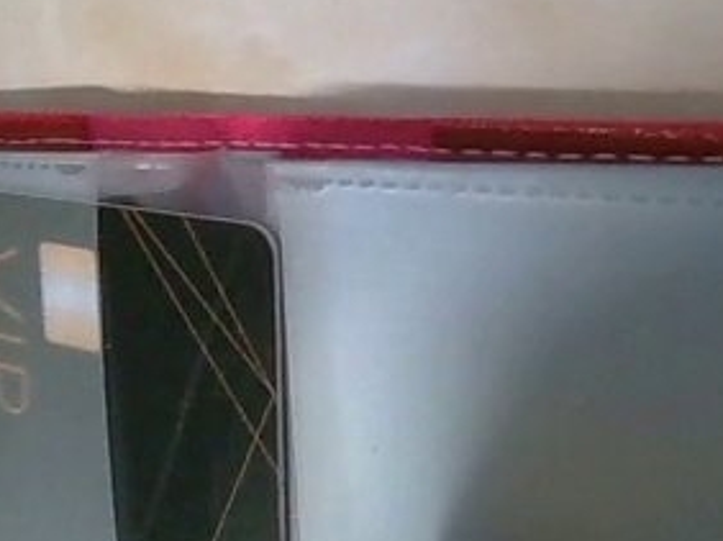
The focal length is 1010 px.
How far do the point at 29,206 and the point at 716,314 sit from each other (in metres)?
0.08

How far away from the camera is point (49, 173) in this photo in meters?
0.11

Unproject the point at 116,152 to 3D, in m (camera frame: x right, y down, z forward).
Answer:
(-0.026, -0.013, 0.109)

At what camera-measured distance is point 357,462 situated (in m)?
0.10

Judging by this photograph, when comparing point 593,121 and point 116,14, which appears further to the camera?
point 116,14

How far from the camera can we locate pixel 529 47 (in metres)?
0.09

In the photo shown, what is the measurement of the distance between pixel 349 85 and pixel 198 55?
0.061 ft

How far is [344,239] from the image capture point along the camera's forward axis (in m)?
0.10

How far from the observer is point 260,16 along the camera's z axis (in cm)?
10.2

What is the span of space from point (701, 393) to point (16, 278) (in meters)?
0.08

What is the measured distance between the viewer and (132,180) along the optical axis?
0.11 meters

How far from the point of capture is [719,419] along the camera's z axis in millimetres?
84

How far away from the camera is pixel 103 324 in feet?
0.38

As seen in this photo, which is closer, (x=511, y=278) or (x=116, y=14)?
(x=511, y=278)

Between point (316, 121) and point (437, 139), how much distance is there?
1.3 cm

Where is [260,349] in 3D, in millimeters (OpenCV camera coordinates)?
(-10, 8, 105)

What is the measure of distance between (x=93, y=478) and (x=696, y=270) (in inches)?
2.92

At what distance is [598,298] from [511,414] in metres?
0.01

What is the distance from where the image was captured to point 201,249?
10.6 centimetres

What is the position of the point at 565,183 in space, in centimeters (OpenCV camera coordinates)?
(1.8, -0.8, 8.6)
